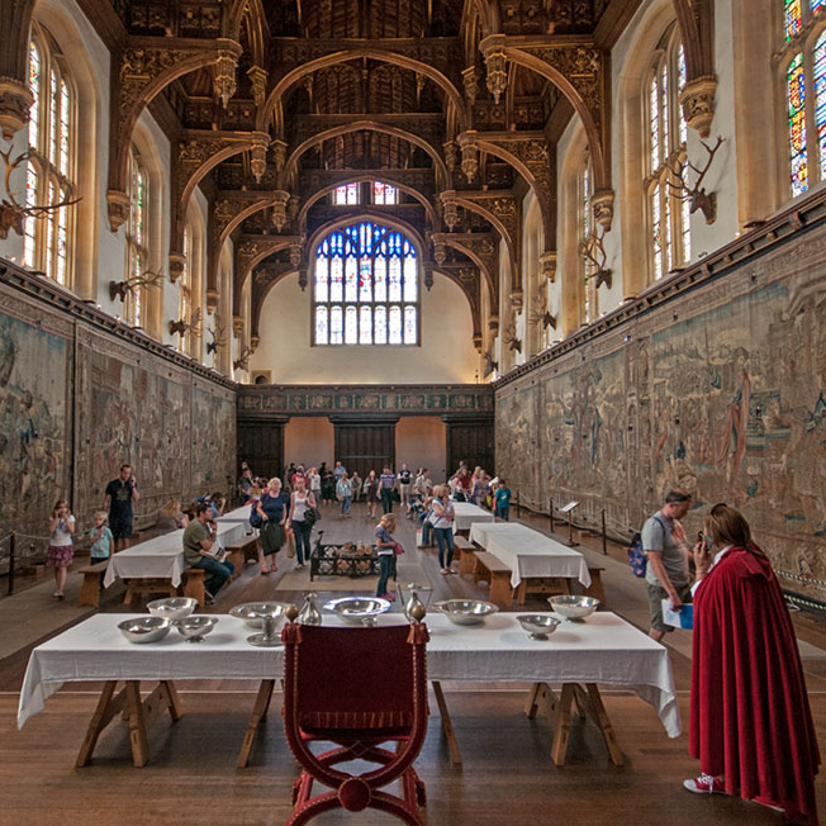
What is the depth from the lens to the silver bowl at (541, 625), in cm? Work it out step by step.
Edges: (518, 621), (560, 621)
Physical span across the view ~ 24.6 cm
Span in pixels = 560 - 518 = 42 px
Focal length ~ 710 px
Depth = focal length * physical span / span in pixels = 710 * 24.6 / 42 = 415.9 cm
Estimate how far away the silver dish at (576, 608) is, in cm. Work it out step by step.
Edges: (548, 601), (599, 603)
Physical span across the view ~ 31.8 cm
Span in pixels = sqrt((599 - 548)**2 + (603 - 601)**2) = 51 px
Depth = focal length * physical span / span in pixels = 710 * 31.8 / 51 = 442.7 cm
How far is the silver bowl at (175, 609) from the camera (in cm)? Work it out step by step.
Edges: (147, 608), (197, 604)
Physical span across the view ~ 32.6 cm
Span in pixels = sqrt((197 - 147)**2 + (608 - 604)**2) = 50 px
Depth = focal length * physical span / span in pixels = 710 * 32.6 / 50 = 462.9 cm
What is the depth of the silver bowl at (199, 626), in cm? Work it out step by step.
Edges: (179, 633), (217, 618)
Physical span across the view ~ 24.1 cm
Span in pixels = sqrt((217 - 179)**2 + (633 - 618)**2) = 41 px
Depth = focal length * physical span / span in pixels = 710 * 24.1 / 41 = 417.3 cm
